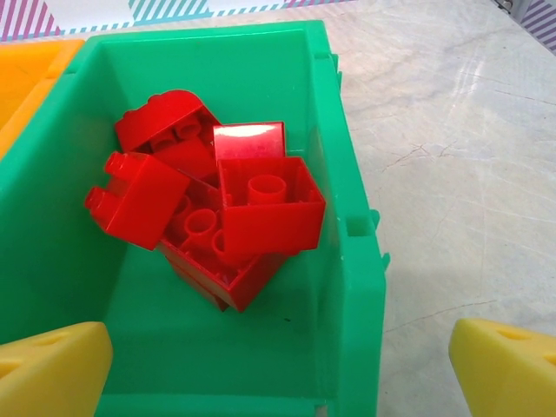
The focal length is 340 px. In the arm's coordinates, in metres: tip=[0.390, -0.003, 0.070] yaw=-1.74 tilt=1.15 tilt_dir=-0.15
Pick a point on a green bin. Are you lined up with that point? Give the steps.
Green bin: pixel (347, 261)
Going straight down, the gripper lands at: (287, 387)
Gap right in the image: about 0.018 m
Gap up in the image: about 0.011 m
Image right, in the arm's axes = (cos(yaw), sin(yaw)) = (cos(-1.74), sin(-1.74)) = (-0.168, -0.986)
Image up, in the arm's axes = (-sin(yaw), cos(yaw)) = (0.986, -0.168)
Move = gap right * image right + gap up * image up = 0.018 * (-0.168, -0.986) + 0.011 * (0.986, -0.168) = (0.008, -0.020) m
New position = tip + move = (0.390, -0.003) + (0.008, -0.020) = (0.398, -0.023) m
Length of the move = sqrt(0.008^2 + (-0.020)^2) = 0.022 m
Lined up (within 0.02 m)? 0.022 >= 0.02, so no
